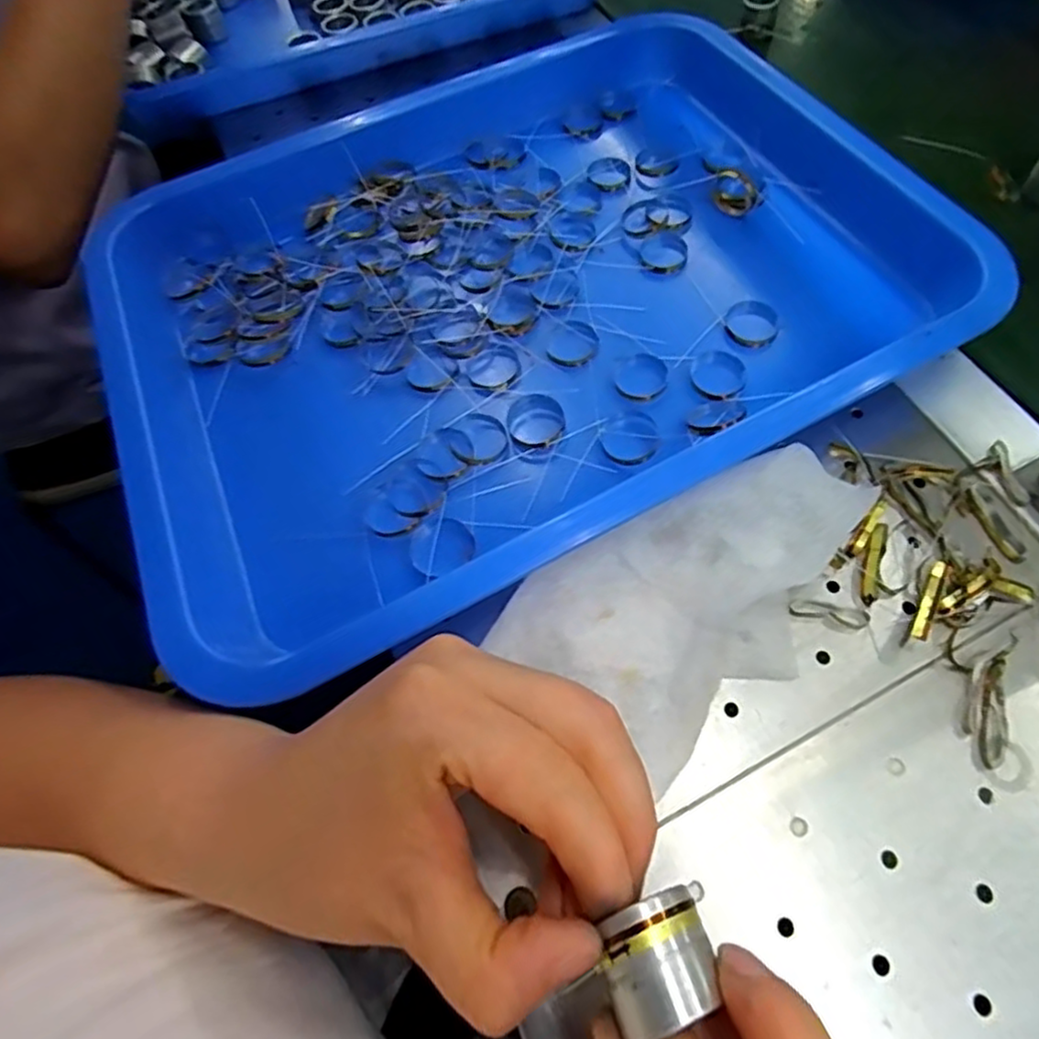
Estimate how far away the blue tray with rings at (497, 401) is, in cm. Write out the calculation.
Endpoints: (150, 636), (999, 239)
True span: about 46.9 cm
Span in pixels = sqrt((999 - 150)^2 + (636 - 239)^2) = 937 px
Focal length: about 680 px
Distance from the camera = focal length * true span / span in pixels = 680 * 46.9 / 937 = 34.0 cm
